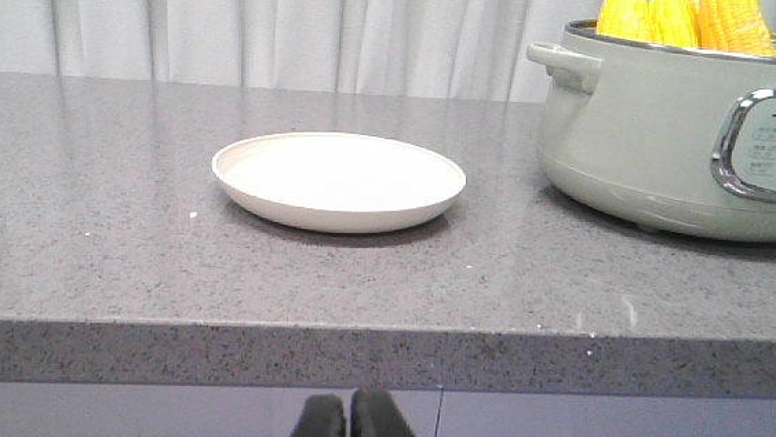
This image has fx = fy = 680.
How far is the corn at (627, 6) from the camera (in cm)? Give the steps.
Actual size ~ 3.6 cm
Opposite edges: (603, 4), (648, 9)
Size in pixels = sqrt((648 - 603)**2 + (9 - 4)**2) = 45 px
Distance = focal length * actual size / size in pixels = 680 * 3.6 / 45 = 54.4 cm
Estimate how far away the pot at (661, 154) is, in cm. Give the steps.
Actual size ~ 12.3 cm
Opposite edges: (650, 227), (677, 49)
Size in pixels = sqrt((677 - 650)**2 + (227 - 49)**2) = 180 px
Distance = focal length * actual size / size in pixels = 680 * 12.3 / 180 = 46.5 cm
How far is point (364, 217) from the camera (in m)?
0.449
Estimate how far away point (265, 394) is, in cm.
38.1
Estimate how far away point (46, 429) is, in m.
0.386
